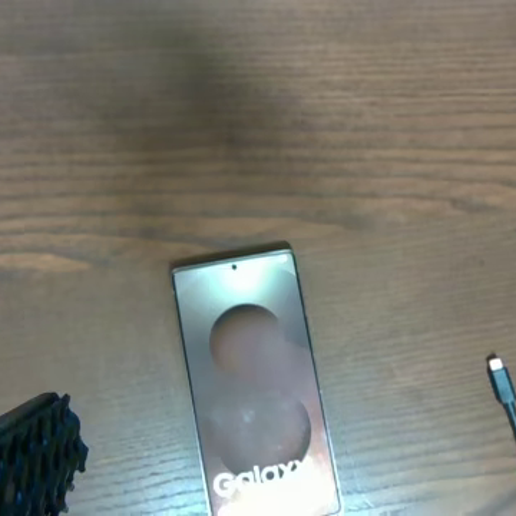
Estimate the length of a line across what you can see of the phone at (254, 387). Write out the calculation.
True size ≈ 7.4 cm
Edges: (192, 398), (315, 378)
Size in pixels = √((315 - 192)² + (398 - 378)²) = 125 px
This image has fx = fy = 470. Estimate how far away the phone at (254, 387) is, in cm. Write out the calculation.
Distance = focal length · true size / size in pixels = 470 · 7.4 / 125 = 27.8 cm
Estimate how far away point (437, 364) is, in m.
0.308
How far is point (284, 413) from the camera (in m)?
0.280
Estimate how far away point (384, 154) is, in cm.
32.3
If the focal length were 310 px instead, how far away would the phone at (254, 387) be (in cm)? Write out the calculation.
Distance = focal length · true size / size in pixels = 310 · 7.4 / 125 = 18.4 cm
